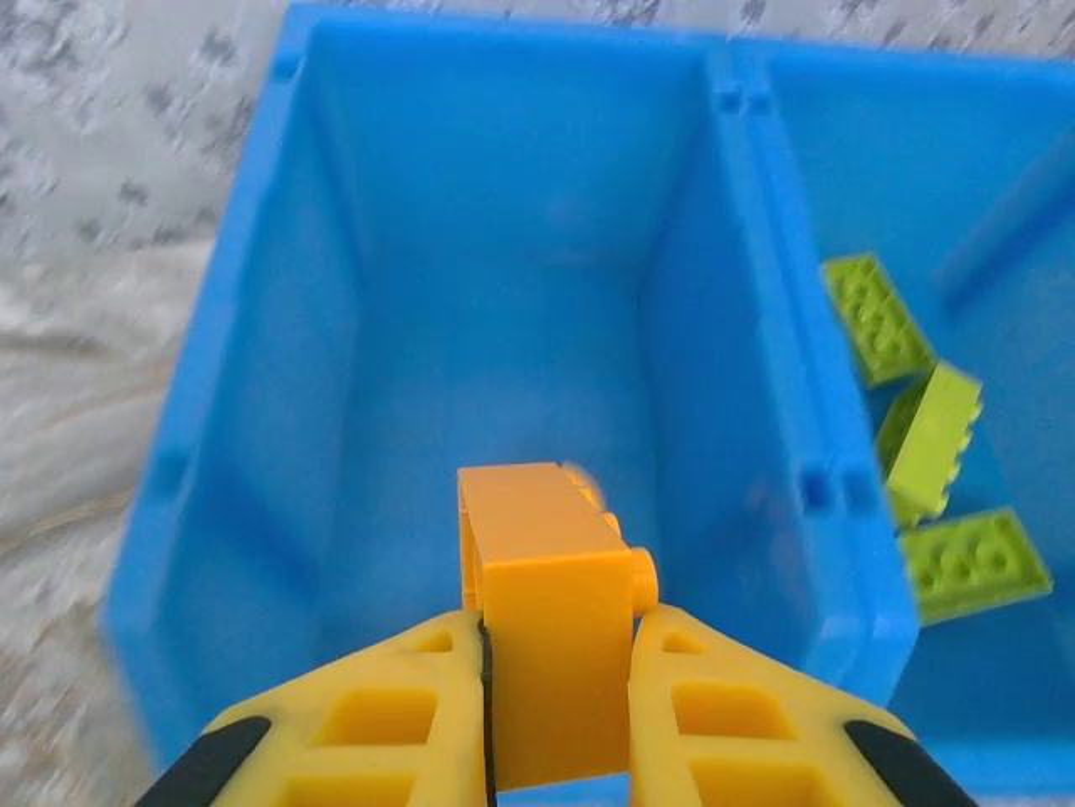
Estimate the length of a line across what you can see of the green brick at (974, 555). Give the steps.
Actual size ≈ 3.3 cm
Edge pixels: (964, 518), (988, 607)
Size in pixels = sqrt((988 - 964)^2 + (607 - 518)^2) = 92 px
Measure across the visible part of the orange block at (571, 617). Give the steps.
Actual size ≈ 2.1 cm
Edge pixels: (489, 628), (650, 608)
Size in pixels = sqrt((650 - 489)^2 + (628 - 608)^2) = 162 px
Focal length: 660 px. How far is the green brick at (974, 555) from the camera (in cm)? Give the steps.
Distance from the camera = focal length * actual size / size in pixels = 660 * 3.3 / 92 = 23.7 cm
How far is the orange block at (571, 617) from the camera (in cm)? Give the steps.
Distance from the camera = focal length * actual size / size in pixels = 660 * 2.1 / 162 = 8.6 cm
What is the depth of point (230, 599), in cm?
15.8
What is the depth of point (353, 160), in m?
0.26
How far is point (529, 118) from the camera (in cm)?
24.7
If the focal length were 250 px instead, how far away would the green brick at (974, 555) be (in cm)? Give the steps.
Distance from the camera = focal length * actual size / size in pixels = 250 * 3.3 / 92 = 9.0 cm
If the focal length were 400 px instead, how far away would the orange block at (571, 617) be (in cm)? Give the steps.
Distance from the camera = focal length * actual size / size in pixels = 400 * 2.1 / 162 = 5.2 cm
